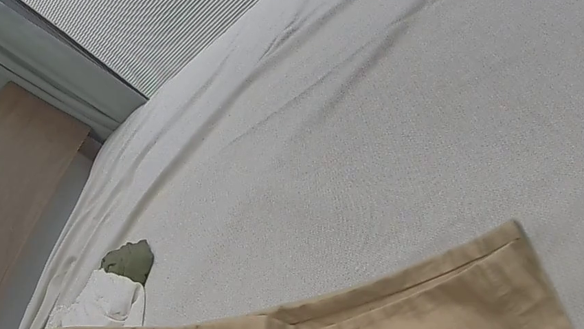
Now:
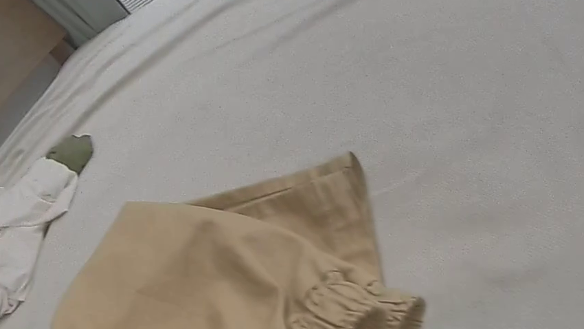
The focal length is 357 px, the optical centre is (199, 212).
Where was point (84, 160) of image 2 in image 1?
[146, 268]
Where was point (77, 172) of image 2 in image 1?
[141, 282]
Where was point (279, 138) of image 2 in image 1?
[371, 224]
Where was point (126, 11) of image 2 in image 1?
[144, 97]
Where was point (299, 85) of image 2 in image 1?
[372, 156]
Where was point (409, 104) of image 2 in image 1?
[505, 160]
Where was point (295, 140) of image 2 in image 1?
[390, 224]
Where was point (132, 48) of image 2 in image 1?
[162, 136]
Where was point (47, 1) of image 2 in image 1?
[65, 102]
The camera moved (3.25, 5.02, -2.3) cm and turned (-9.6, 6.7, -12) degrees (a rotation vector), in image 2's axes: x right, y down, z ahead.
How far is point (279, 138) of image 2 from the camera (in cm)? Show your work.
Same point in image 1: (371, 224)
Lens distortion: too large to triangulate
Estimated depth ≈ 28.9 cm
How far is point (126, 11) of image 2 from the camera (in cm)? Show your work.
Same point in image 1: (144, 97)
Lens distortion: too large to triangulate
Estimated depth ≈ 125.1 cm
